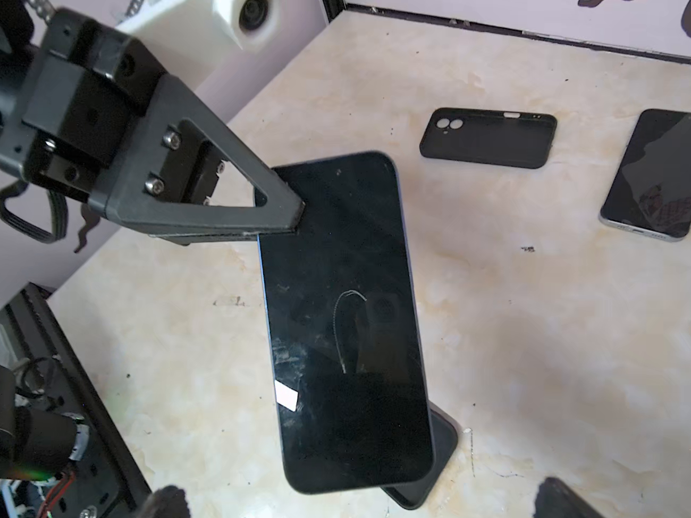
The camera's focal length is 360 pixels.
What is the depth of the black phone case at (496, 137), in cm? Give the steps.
Actual span ≈ 15.0 cm
Endpoints: (424, 132), (551, 142)
Span in pixels = sqrt((551 - 424)^2 + (142 - 132)^2) = 127 px
Distance from the camera = focal length * actual span / span in pixels = 360 * 15.0 / 127 = 42.5 cm
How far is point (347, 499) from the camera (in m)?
0.302
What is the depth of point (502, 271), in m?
0.354
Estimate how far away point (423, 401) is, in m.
0.162
